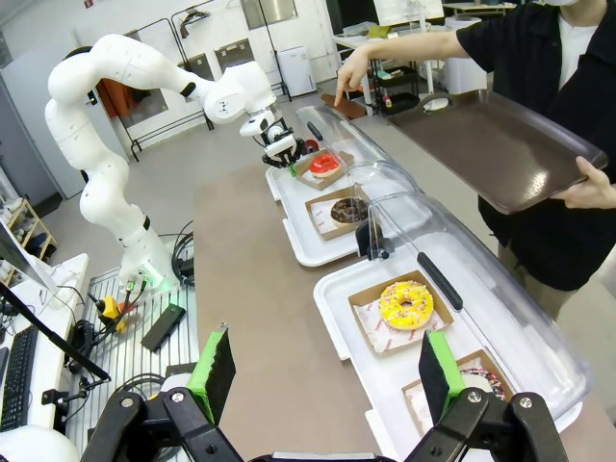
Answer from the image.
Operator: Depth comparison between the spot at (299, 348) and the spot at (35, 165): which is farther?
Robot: spot at (35, 165)
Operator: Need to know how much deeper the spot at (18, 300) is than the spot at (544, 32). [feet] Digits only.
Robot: 0.4
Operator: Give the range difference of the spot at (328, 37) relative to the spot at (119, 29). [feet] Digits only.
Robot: 2.9
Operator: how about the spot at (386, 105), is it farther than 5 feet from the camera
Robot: Yep.
